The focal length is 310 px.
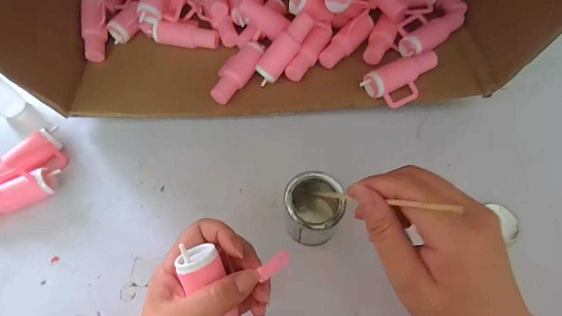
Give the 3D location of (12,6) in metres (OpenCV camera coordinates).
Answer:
(-0.291, -0.164, 0.326)

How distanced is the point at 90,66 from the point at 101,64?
1.4 centimetres

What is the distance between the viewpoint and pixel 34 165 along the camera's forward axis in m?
0.324

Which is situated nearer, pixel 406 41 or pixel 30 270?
pixel 30 270

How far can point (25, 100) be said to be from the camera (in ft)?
1.255

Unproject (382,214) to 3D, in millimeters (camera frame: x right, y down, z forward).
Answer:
(62, 34, 191)

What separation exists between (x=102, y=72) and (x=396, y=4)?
36.3 cm

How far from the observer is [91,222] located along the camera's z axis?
320 mm

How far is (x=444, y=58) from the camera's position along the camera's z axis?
0.372 metres

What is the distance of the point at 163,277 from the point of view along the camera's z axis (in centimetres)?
21.7

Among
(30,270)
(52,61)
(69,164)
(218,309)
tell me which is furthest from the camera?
(52,61)

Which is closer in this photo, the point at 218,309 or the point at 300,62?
the point at 218,309

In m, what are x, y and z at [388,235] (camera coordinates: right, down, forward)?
(0.064, 0.046, 0.188)

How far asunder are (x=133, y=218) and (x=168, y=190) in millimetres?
45

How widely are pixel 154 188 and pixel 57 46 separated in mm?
236

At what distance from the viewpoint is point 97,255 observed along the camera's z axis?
30.4cm

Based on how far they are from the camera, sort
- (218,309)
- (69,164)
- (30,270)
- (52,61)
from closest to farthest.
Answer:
(218,309) → (30,270) → (69,164) → (52,61)

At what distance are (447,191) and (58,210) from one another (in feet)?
1.190

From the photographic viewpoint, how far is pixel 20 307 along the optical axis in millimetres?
279

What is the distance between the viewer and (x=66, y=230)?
31.2 cm

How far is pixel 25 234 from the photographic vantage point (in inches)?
12.28

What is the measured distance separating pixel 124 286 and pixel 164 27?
1.004 feet
